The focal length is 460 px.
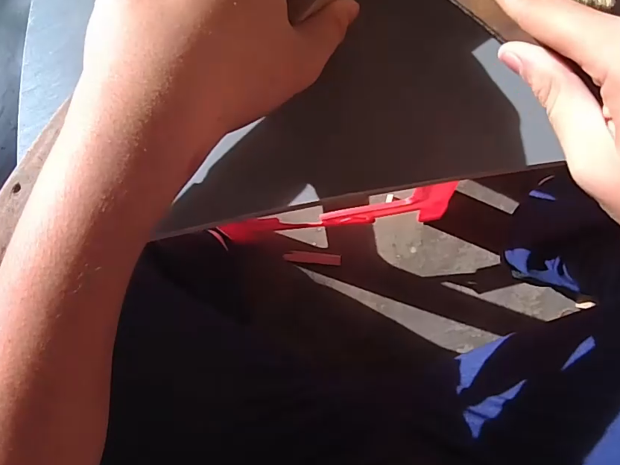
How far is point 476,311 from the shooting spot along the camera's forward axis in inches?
26.04

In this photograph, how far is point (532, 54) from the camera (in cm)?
15.6

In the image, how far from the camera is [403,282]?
0.679 metres

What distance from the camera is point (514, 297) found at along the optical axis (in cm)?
65.8

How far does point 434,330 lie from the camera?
66.9 centimetres

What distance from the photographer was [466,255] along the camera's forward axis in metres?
0.675

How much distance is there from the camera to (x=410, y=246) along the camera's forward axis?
0.680 m

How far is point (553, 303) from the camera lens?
645mm
